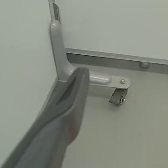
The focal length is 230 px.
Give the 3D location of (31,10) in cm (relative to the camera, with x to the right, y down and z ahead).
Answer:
(-9.7, -14.0, 44.5)

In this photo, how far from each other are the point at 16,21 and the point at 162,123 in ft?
1.51

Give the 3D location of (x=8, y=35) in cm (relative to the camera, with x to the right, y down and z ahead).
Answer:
(-11.7, -7.7, 38.2)

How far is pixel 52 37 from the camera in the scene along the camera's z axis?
55.1cm

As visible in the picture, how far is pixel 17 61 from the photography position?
427 mm

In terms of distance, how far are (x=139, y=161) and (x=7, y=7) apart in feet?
1.46

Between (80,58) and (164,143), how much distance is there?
416 mm

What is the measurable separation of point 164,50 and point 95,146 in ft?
1.15

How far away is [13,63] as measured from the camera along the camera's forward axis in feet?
1.35

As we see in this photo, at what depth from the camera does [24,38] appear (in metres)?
0.43

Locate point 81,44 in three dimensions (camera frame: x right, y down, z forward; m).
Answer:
(-0.004, -0.126, 0.724)

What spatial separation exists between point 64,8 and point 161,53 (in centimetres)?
32.2

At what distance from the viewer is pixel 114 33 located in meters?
0.67

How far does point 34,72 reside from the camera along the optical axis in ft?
1.66

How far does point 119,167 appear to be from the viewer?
0.55 meters

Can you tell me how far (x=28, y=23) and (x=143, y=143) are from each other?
0.40 m

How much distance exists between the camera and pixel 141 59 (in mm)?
719

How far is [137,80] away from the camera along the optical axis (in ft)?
2.47
